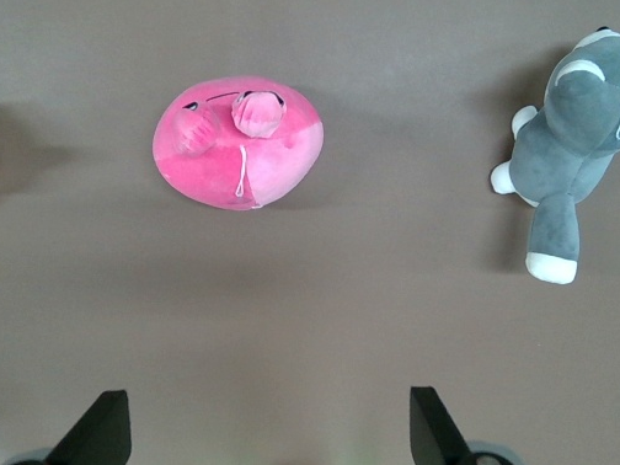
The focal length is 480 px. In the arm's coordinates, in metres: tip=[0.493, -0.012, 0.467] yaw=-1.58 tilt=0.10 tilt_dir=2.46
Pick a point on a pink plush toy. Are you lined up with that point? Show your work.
Pink plush toy: pixel (238, 140)
Spot straight below the gripper: (311, 200)
Error right in the picture ≈ -0.067 m
Error up in the picture ≈ 0.080 m
Picture right, in the arm's axes = (cos(yaw), sin(yaw)) = (cos(-1.58), sin(-1.58)) = (-0.009, -1.000)
Picture up, in the arm's axes = (-sin(yaw), cos(yaw)) = (1.000, -0.009)
Move = error right × picture right + error up × picture up = -0.067 × (-0.009, -1.000) + 0.080 × (1.000, -0.009) = (0.081, 0.066) m
Target = tip + move = (0.493, -0.012) + (0.081, 0.066) = (0.574, 0.054) m
Length of the move = √(0.081² + 0.066²) = 0.104 m
Lined up (within 0.02 m)? 0.104 ≥ 0.02, so no
